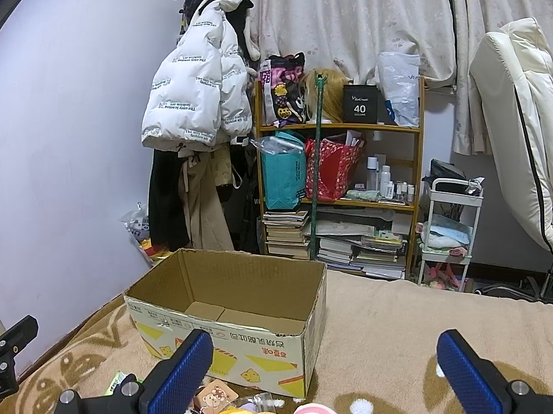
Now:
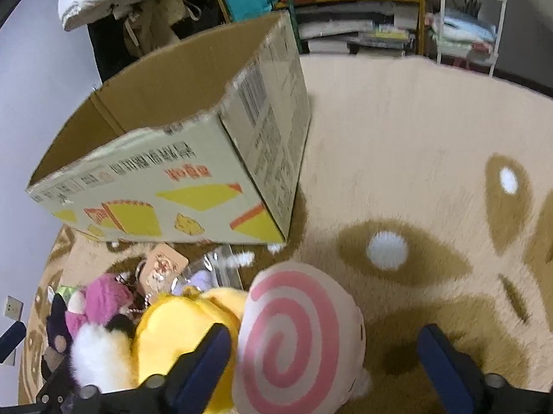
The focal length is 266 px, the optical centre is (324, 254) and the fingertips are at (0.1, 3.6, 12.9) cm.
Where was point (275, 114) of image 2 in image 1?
[315, 330]
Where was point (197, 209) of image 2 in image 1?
[265, 369]
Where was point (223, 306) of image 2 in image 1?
out of view
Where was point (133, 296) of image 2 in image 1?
[193, 404]
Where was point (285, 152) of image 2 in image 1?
[314, 350]
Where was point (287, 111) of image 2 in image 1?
[318, 326]
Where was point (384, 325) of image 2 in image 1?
out of view
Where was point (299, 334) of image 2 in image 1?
out of view
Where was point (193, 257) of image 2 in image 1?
[241, 394]
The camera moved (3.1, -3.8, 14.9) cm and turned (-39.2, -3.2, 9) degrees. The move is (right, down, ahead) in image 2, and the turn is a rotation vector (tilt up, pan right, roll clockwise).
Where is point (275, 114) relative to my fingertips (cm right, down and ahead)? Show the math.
Match in image 1: (315, 330)
Lens distortion: too large to triangulate
Depth ≈ 13.7 cm
Right of the camera ≈ -2.9 cm
Down from the camera ≈ -8.2 cm
Offset = (right, down, depth) - fingertips = (-2.9, -8.2, 13.7) - (0.1, 3.6, 12.9) = (-3.0, -11.8, 0.8) cm
Would the fingertips close on that exact spot? no
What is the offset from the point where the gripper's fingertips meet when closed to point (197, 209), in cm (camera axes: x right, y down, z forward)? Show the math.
Match in image 1: (265, 369)
Lens distortion: too large to triangulate
Depth ≈ 14.1 cm
Right of the camera ≈ -7.4 cm
Down from the camera ≈ -2.7 cm
Offset = (right, down, depth) - fingertips = (-7.4, -2.7, 14.1) - (0.1, 3.6, 12.9) = (-7.5, -6.3, 1.2) cm
Would the fingertips close on that exact spot? no
